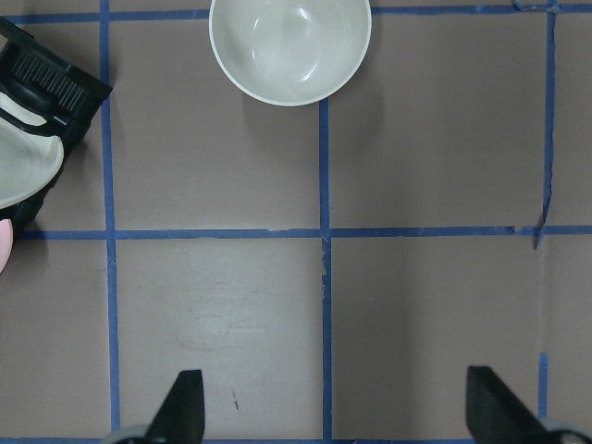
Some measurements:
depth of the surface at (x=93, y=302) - 48.4cm.
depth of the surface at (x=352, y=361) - 48.1cm.
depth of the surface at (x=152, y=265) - 48.1cm.
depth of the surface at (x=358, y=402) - 48.3cm.
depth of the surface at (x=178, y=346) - 48.4cm.
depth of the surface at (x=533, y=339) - 47.5cm.
